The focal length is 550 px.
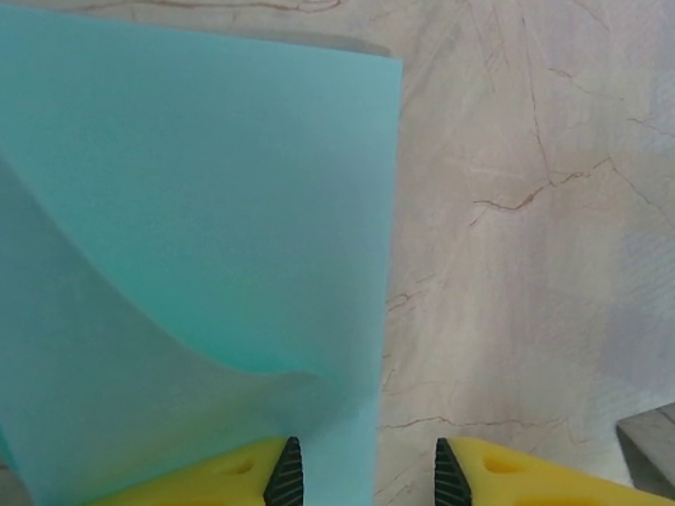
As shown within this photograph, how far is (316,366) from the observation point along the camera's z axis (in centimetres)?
9.5

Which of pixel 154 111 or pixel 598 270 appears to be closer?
pixel 154 111

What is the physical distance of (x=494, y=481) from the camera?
0.232 feet

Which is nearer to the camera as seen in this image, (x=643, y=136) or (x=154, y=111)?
(x=154, y=111)

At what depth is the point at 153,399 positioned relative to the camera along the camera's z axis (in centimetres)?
7.5

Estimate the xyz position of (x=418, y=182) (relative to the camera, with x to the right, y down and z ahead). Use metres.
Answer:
(0.016, -0.013, 0.104)

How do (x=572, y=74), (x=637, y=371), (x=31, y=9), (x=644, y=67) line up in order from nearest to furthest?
(x=31, y=9)
(x=572, y=74)
(x=644, y=67)
(x=637, y=371)

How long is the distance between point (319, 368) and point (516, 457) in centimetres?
3.5

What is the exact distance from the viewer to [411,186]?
0.103m

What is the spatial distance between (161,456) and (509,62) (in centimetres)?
10.0

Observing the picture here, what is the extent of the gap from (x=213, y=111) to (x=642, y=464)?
108 mm

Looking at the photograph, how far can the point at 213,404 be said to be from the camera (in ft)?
0.268

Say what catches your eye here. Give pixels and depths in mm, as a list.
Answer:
- marble-patterned tabletop (582, 130): 145 mm

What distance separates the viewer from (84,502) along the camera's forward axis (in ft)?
0.234

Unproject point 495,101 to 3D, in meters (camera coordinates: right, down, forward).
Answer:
(0.034, -0.032, 0.116)

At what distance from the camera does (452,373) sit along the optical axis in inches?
4.97

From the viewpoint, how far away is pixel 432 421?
0.125m
